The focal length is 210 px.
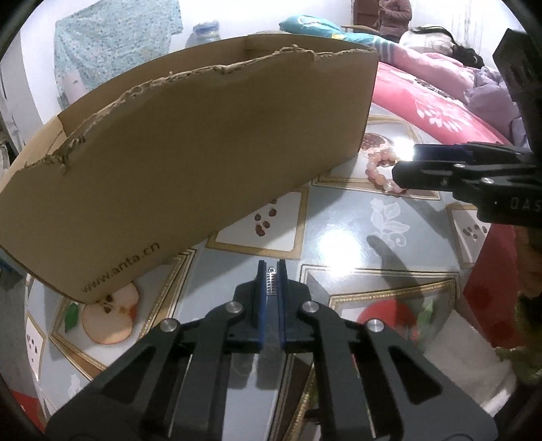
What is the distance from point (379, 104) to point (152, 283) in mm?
384

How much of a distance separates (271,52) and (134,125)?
0.237 meters

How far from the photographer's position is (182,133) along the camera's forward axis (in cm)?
8.5

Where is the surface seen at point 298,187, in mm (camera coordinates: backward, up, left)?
(-177, 28, -23)

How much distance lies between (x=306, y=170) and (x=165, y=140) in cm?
11.5

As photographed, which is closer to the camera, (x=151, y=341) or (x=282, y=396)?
(x=151, y=341)

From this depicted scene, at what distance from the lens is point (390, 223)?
149mm

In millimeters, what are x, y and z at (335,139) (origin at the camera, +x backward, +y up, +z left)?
(-160, 67, -54)

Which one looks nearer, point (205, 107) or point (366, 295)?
point (205, 107)

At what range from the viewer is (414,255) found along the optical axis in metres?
0.131

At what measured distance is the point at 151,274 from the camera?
0.132 metres

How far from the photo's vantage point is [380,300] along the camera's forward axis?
115 mm

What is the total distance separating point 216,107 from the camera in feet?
0.280

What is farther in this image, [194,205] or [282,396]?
[194,205]

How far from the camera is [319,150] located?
15.7cm

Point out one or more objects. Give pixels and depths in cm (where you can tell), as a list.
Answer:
- small silver pin (271, 281)
- person (395, 15)
- box (188, 162): 9.8 cm

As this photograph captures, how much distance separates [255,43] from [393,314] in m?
0.344

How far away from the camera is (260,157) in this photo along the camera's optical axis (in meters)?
0.126
